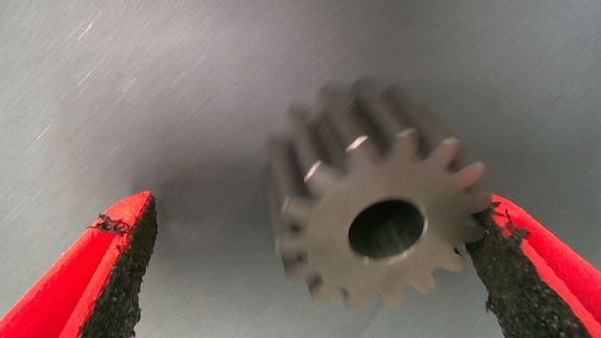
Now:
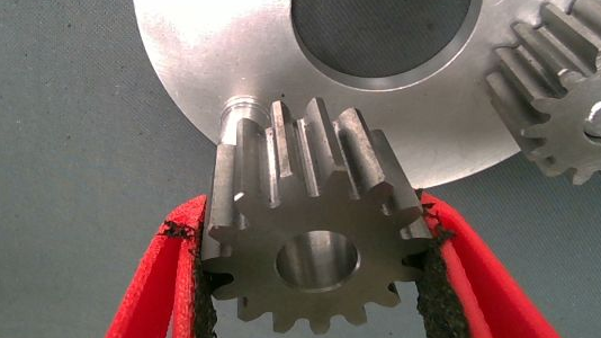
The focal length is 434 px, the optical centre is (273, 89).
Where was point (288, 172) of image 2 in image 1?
moved
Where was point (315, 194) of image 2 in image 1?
moved
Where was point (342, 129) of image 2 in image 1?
on the gripper
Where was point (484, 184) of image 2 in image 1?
out of view
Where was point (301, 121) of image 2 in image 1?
moved
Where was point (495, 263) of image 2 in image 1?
on the gripper
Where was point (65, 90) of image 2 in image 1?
out of view
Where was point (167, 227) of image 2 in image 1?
on the gripper
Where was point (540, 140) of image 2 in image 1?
on the gripper
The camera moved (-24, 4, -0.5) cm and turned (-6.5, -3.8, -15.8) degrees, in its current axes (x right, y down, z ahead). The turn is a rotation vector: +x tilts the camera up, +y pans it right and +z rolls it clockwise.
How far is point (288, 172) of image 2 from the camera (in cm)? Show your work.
In image 1: it moved, so can't triangulate
Depth by eye ≈ 7.2 cm
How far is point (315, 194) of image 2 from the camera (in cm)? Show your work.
In image 1: it moved, so can't triangulate
Depth by eye ≈ 7.2 cm
